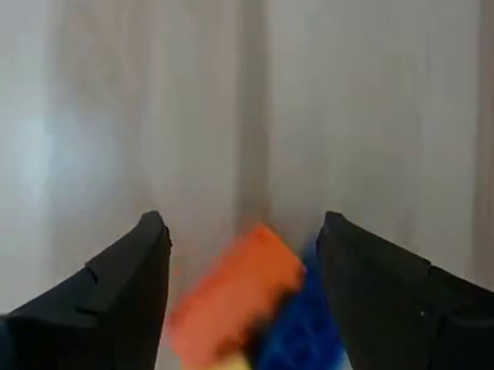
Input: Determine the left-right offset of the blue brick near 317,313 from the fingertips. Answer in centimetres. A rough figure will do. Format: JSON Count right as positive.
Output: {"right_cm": 4}
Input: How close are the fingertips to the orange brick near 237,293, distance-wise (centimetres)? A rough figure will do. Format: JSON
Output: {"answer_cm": 7}
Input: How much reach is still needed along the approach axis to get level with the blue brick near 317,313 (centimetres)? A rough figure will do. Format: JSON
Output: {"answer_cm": 4}
